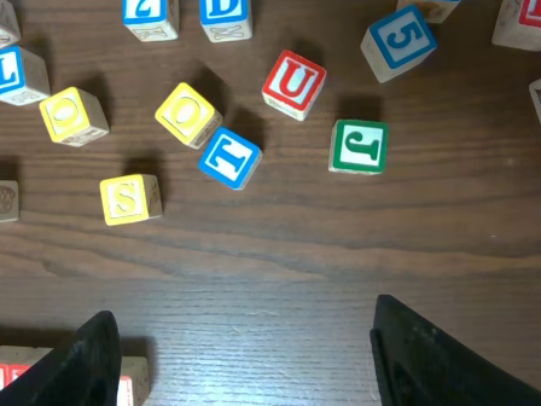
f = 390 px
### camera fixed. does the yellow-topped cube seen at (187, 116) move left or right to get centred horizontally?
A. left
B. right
B.

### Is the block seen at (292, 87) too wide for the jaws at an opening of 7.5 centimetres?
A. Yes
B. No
B.

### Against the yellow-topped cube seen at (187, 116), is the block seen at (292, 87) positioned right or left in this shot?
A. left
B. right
B.

